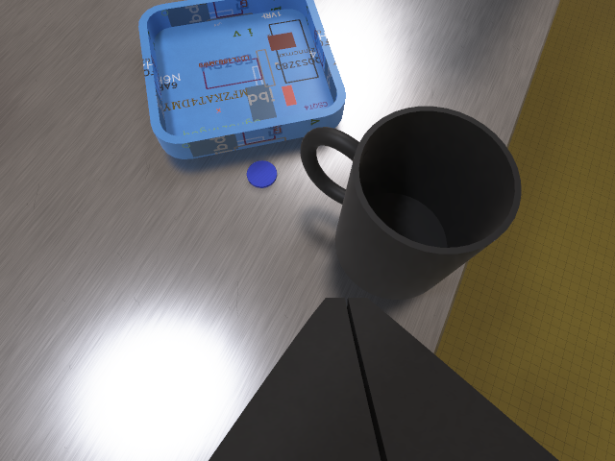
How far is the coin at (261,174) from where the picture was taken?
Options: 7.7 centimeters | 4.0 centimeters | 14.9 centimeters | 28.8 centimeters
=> 28.8 centimeters
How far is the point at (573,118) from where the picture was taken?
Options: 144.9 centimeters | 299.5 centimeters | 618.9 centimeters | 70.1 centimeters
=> 144.9 centimeters
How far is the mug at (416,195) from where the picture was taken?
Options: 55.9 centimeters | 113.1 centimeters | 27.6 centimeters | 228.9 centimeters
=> 27.6 centimeters
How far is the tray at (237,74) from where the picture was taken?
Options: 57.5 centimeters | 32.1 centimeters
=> 32.1 centimeters
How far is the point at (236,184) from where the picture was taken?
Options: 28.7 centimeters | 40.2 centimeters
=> 28.7 centimeters
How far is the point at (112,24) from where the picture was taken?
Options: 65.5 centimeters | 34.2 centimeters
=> 34.2 centimeters
